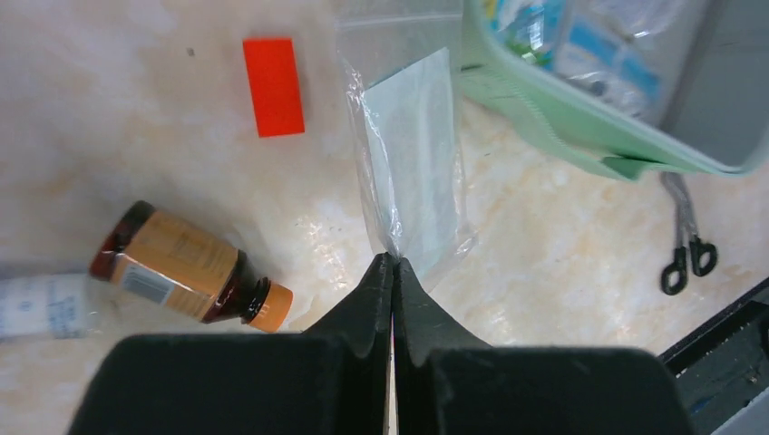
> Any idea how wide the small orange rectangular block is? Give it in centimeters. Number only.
2.4
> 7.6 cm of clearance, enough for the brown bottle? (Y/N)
Y.
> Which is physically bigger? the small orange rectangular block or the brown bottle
brown bottle
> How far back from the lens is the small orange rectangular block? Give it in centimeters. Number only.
20.4
